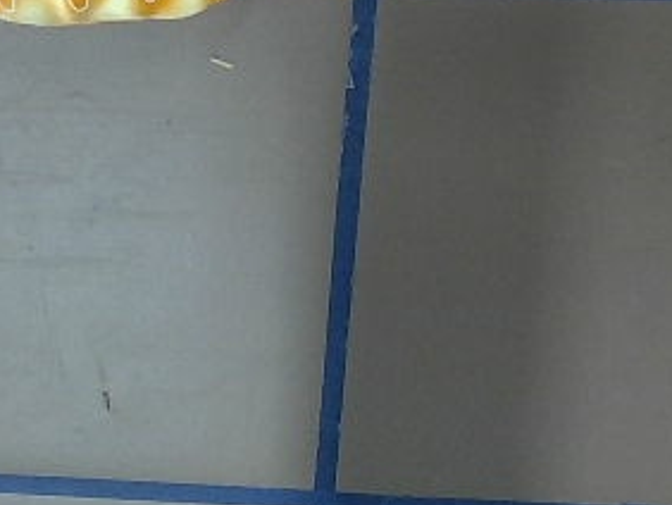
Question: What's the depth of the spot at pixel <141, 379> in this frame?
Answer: 0.50 metres

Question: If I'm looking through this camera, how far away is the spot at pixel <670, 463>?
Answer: 0.53 metres

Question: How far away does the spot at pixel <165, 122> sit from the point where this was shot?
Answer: 0.47 metres

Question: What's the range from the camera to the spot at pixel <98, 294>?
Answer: 0.49 metres

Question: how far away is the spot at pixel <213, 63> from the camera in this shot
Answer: 0.47 metres

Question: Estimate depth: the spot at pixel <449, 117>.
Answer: 0.48 metres

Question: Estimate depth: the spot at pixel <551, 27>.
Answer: 0.47 metres

